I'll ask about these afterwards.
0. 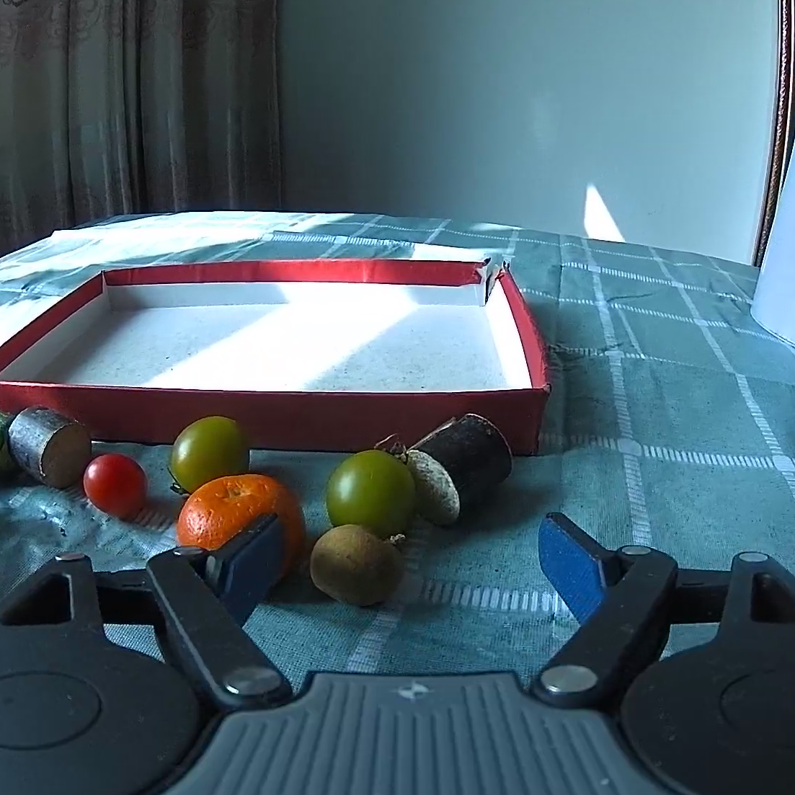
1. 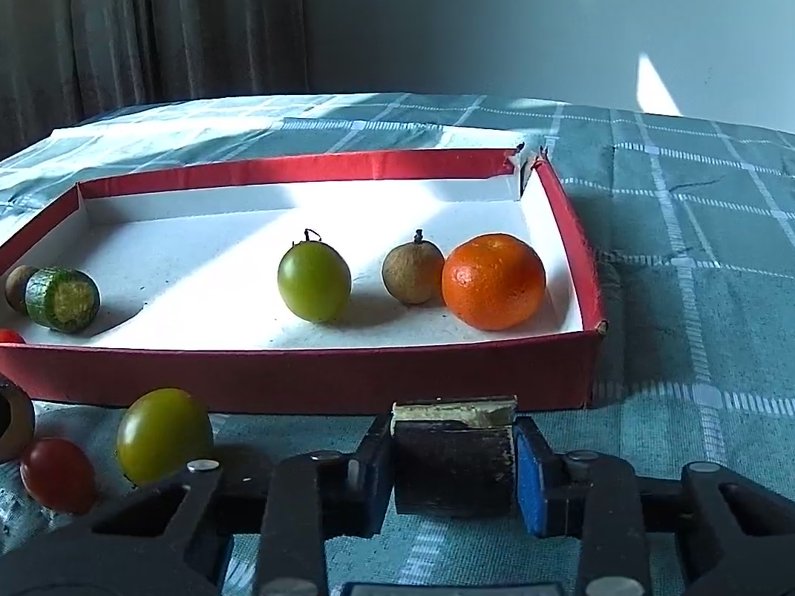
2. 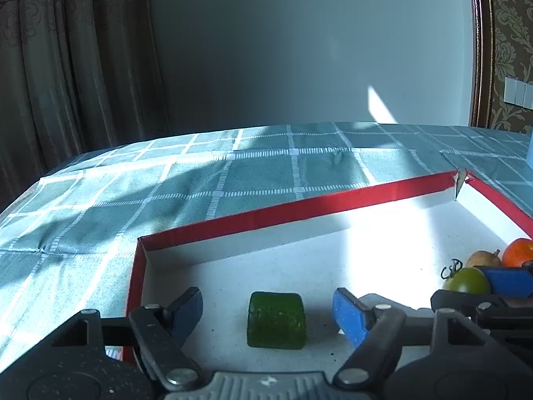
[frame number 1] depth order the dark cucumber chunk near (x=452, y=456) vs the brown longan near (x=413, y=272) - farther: The brown longan
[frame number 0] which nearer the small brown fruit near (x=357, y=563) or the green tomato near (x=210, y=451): The small brown fruit
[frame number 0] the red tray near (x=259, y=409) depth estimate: 23.2 cm
